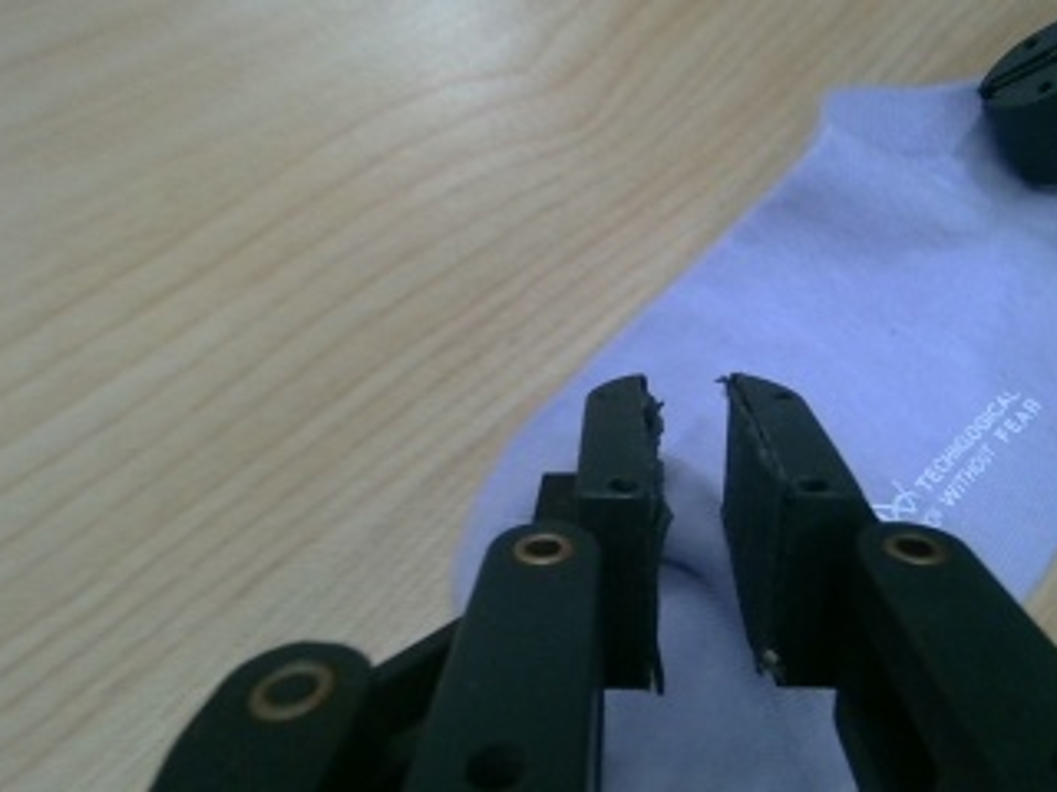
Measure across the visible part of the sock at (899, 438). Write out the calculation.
True size: about 8.7 cm
Opposite edges: (704, 260), (1043, 570)
Size in pixels = sqrt((1043 - 704)^2 + (570 - 260)^2) = 459 px
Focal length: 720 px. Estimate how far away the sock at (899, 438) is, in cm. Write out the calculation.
Distance = focal length * true size / size in pixels = 720 * 8.7 / 459 = 13.6 cm
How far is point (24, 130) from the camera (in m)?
0.169
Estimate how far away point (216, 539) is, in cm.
12.4
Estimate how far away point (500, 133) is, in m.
0.172
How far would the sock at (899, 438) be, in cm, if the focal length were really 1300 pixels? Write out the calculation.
Distance = focal length * true size / size in pixels = 1300 * 8.7 / 459 = 24.6 cm
